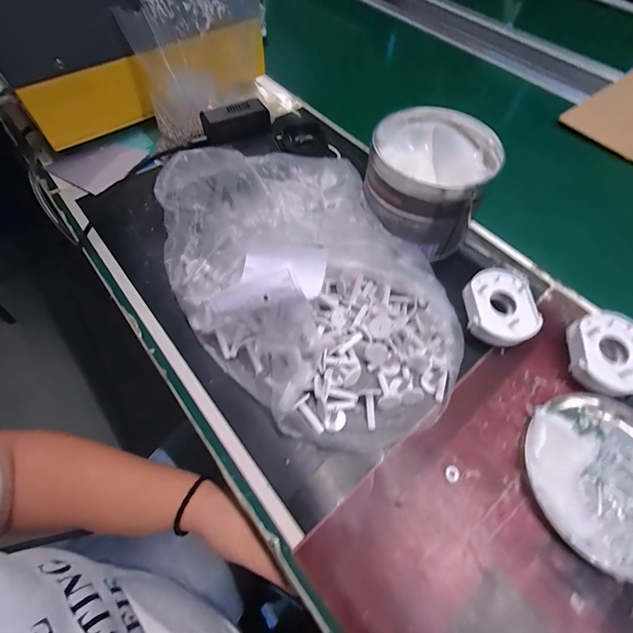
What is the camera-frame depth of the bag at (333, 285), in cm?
32.6
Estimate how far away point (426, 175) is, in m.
0.327
